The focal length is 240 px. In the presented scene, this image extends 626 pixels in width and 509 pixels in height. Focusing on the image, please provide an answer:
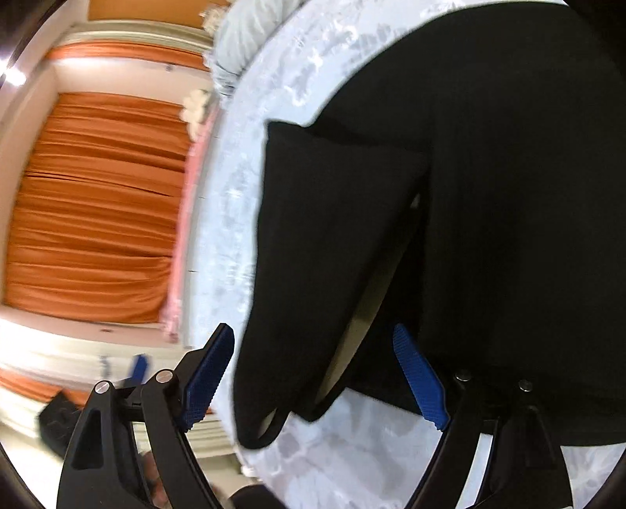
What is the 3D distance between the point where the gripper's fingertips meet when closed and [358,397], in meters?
0.075

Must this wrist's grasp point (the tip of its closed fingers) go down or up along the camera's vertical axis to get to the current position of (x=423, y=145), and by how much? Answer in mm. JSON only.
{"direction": "up", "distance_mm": 104}

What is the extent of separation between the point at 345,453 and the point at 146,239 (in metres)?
2.081

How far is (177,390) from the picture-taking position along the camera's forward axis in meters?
0.065

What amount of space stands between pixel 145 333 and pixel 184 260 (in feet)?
2.271

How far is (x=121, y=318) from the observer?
1.438 meters

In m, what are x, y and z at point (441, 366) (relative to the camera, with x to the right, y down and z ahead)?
(0.053, 0.043, 0.085)

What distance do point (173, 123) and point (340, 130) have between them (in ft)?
8.029

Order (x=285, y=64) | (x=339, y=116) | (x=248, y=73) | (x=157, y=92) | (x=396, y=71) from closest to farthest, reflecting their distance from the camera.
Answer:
(x=396, y=71) → (x=339, y=116) → (x=285, y=64) → (x=248, y=73) → (x=157, y=92)

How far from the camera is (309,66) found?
287mm

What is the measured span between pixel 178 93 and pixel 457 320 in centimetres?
250.2

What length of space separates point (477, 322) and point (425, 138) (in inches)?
4.01

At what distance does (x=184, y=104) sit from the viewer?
1.685 meters

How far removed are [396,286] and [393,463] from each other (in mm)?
129

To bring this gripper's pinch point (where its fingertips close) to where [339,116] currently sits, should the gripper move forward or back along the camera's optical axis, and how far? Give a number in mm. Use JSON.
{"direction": "forward", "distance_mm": 43}

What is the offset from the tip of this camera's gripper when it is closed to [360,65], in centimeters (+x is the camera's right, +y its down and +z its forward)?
(4.8, -25.1, 6.6)

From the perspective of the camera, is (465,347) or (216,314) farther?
(216,314)

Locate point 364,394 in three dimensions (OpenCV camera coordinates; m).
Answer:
(0.035, 0.093, 0.152)

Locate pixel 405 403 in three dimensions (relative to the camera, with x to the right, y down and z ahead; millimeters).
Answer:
(56, 87, 125)

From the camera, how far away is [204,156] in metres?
1.456

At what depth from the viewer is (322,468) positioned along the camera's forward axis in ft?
0.564

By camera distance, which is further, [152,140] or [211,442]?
[152,140]

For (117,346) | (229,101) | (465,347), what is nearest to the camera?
(465,347)

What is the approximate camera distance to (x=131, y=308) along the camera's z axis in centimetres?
151.0

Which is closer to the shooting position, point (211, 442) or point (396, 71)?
point (396, 71)

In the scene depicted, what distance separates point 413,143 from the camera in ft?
0.401

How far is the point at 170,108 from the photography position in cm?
169.1
